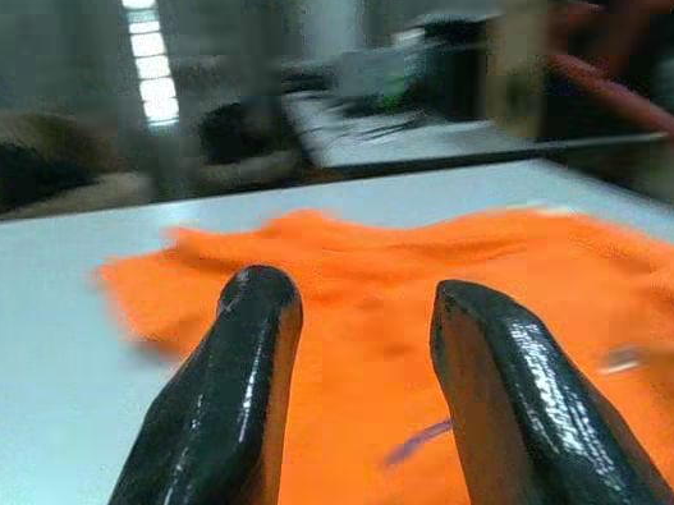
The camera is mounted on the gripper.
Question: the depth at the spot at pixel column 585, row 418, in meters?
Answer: 0.062 meters

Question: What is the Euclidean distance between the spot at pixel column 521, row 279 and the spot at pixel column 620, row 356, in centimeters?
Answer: 8.7 centimeters

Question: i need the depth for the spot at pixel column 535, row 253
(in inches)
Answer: 15.0 inches

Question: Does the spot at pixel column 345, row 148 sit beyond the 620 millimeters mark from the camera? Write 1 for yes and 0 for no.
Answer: 1

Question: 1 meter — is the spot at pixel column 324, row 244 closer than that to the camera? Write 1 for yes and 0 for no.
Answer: 1

